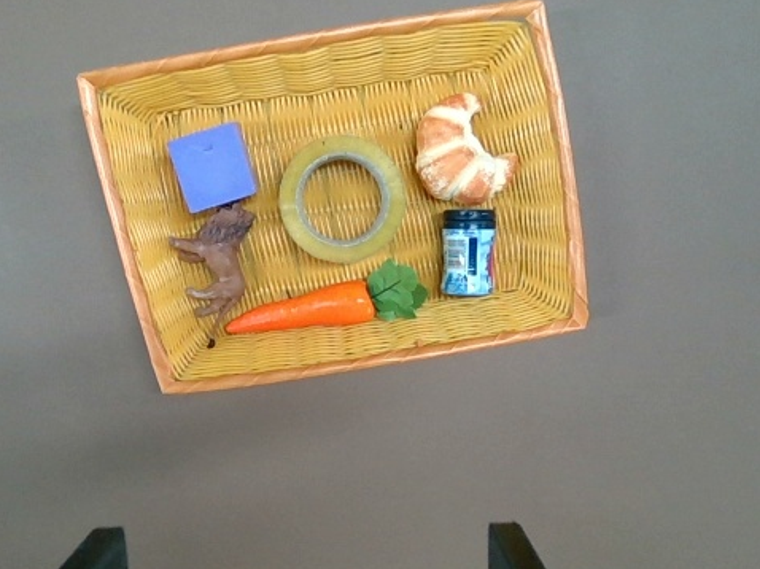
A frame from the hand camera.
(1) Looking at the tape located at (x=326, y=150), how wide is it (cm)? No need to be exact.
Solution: 12 cm
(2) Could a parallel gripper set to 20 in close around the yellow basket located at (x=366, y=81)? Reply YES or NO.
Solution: YES
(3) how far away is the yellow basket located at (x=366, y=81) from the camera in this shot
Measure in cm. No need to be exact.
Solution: 56 cm
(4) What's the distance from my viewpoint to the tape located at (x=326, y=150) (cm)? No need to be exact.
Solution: 57 cm
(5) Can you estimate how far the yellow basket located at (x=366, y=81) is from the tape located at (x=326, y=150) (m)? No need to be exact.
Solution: 0.07 m
